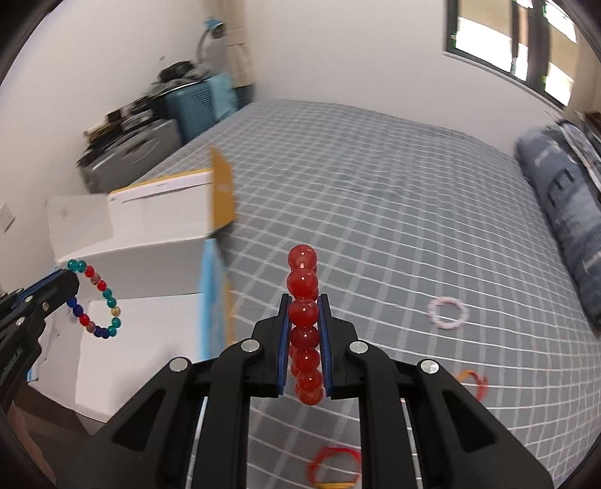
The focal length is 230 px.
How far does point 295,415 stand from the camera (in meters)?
0.229

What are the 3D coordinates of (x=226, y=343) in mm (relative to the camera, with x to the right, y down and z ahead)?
(-99, 122, 256)

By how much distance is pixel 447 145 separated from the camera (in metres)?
0.759

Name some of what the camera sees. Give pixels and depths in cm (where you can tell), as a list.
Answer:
- grey checked bedspread [375,210]: 52.2 cm
- pink bead bracelet [446,313]
- box [150,256]: 27.2 cm
- red bead bracelet [302,285]

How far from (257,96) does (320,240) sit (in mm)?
1116

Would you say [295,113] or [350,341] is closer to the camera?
[350,341]

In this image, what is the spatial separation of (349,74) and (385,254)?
929mm

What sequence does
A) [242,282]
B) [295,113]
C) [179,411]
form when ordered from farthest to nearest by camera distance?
1. [295,113]
2. [242,282]
3. [179,411]

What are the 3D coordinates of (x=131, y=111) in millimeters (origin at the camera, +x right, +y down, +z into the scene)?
(-782, -592, 676)

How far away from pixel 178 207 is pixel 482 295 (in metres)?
0.666

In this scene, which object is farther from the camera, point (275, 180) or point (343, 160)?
point (343, 160)

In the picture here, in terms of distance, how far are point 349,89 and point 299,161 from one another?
582 millimetres

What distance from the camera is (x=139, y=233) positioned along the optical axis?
0.455m

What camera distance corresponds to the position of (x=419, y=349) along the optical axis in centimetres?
28.3

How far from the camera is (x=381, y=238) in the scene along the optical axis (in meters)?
0.453

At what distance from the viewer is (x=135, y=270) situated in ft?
0.931

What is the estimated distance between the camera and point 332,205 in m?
0.530

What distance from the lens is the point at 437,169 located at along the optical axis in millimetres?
676
